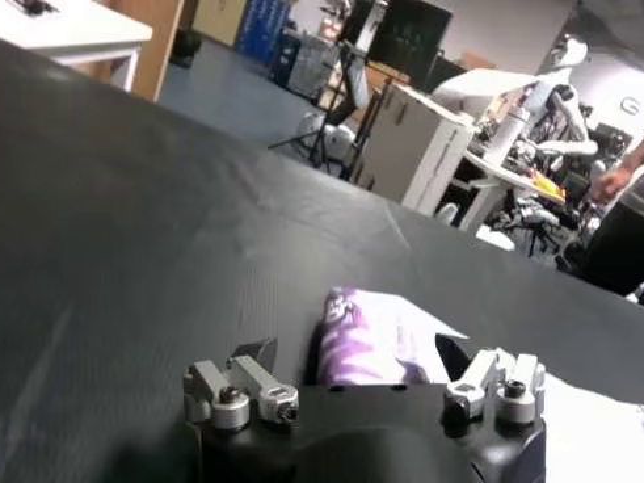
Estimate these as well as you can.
**From where the camera sits, does point (x=85, y=298) lie nearer than point (x=495, y=242)? (Y/N)**
Y.

**From where the camera sits, does point (x=227, y=290) lie nearer than point (x=413, y=437)? (Y/N)**
N.

**From where the camera sits, does point (x=54, y=257) lie nearer than point (x=13, y=137)? (Y/N)**
Y.

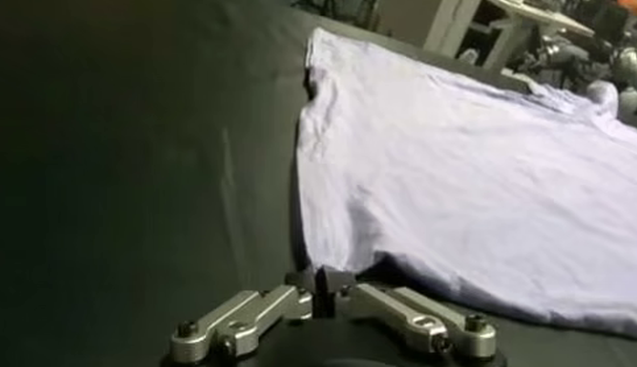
**From where the camera sits, does point (x=106, y=174) lie nearer than point (x=41, y=302)? (Y/N)**
N.

**From where the camera sits, does point (x=468, y=351) lie nearer than point (x=438, y=266)? (Y/N)**
Y.

**From where the camera sits, does point (x=251, y=170) lie nearer than point (x=269, y=23)? (Y/N)**
Y.

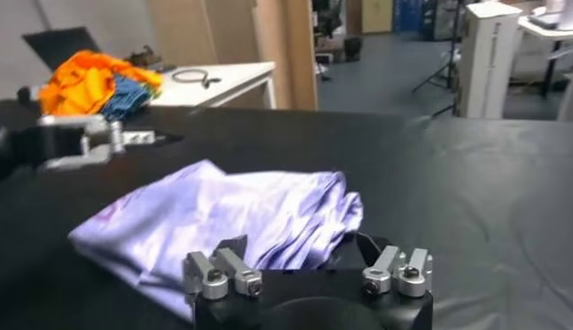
**From where the camera sits, does point (x=160, y=250) lie nearer than point (x=57, y=41)? (Y/N)**
Y.

**From where the camera sits, does point (x=515, y=95) lie nearer than point (x=310, y=198)? (Y/N)**
N.

**From where the camera sits, does point (x=434, y=149) lie nearer than point (x=538, y=315)? (Y/N)**
N.

